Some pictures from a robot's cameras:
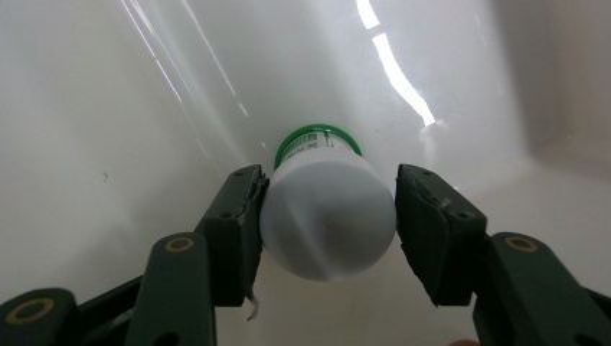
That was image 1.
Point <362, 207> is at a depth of 8.6 centimeters.
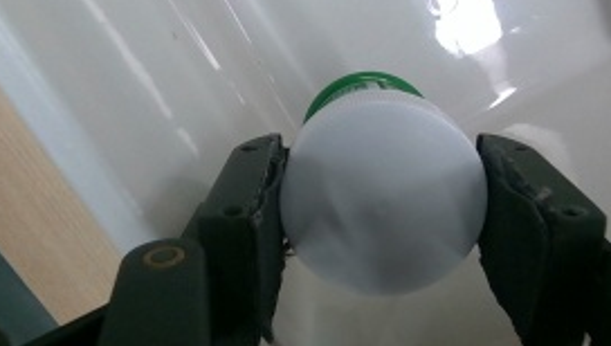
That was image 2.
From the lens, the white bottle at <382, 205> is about 8.9 centimeters away.
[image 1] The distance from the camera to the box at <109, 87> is 13.1 centimeters.
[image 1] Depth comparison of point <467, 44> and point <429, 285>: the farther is point <467, 44>.
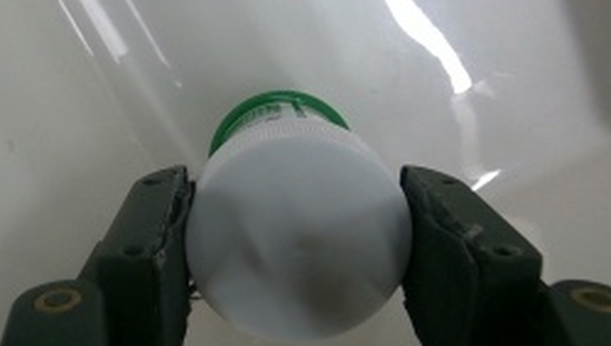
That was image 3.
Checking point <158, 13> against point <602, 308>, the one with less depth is point <602, 308>.
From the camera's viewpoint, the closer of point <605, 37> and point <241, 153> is point <241, 153>.
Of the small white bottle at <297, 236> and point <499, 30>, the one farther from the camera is point <499, 30>.
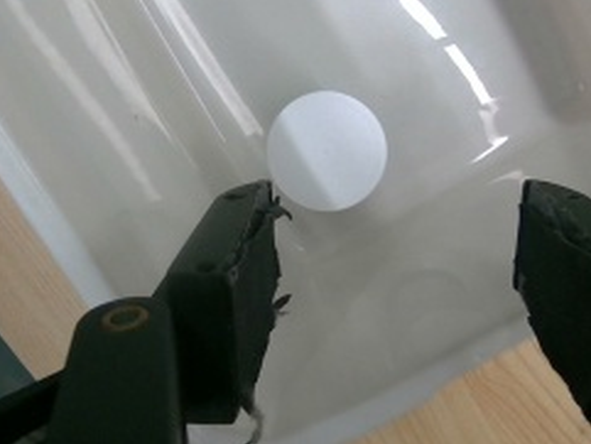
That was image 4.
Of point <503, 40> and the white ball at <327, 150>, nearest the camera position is the white ball at <327, 150>.
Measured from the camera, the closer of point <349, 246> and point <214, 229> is point <214, 229>.
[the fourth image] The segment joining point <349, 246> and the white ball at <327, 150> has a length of 6.9 centimeters.
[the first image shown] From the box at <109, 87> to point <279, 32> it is 7.5 centimeters.
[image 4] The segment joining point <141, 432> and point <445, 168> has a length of 19.5 centimeters.
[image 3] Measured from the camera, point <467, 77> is 16.7 centimeters away.
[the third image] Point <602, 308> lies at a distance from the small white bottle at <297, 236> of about 4.4 centimeters.
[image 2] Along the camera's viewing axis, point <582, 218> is 6.8 centimeters out.
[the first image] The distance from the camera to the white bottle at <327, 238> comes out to 8.8 centimeters.
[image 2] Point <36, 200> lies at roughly 22.3 centimeters from the camera.
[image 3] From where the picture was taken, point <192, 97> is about 16.1 centimeters away.
